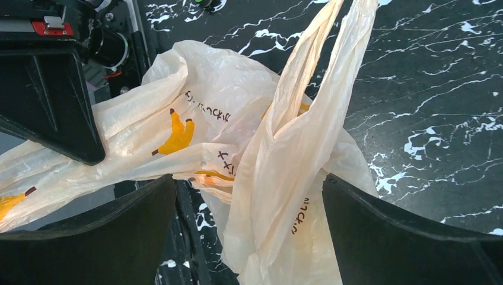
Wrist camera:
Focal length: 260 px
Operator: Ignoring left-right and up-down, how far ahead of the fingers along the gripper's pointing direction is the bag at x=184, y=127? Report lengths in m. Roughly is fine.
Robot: Roughly 0.08 m.
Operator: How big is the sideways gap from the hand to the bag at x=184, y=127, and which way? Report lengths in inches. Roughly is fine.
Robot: 2 in to the left to line up with the bag at x=184, y=127.
